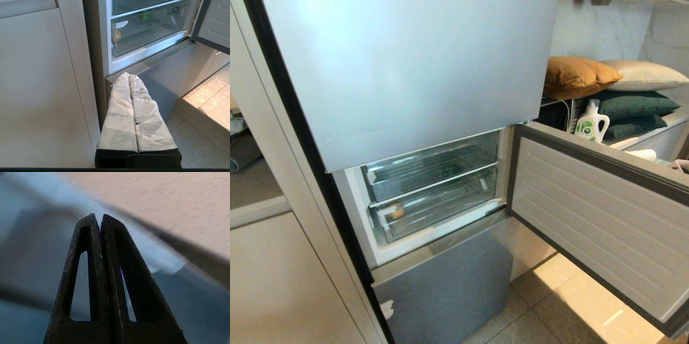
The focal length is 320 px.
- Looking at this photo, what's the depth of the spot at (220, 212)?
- It's about 38.7cm away.
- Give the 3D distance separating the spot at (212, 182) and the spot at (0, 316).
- The distance is about 67.7cm.
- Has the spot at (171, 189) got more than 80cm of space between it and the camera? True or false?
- False.
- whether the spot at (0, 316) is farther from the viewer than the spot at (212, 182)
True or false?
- True.
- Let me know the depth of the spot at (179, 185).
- Depth: 43.0cm.
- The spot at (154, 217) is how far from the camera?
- It's roughly 43.3cm from the lens.
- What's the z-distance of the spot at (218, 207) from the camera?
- Close to 39.0cm.
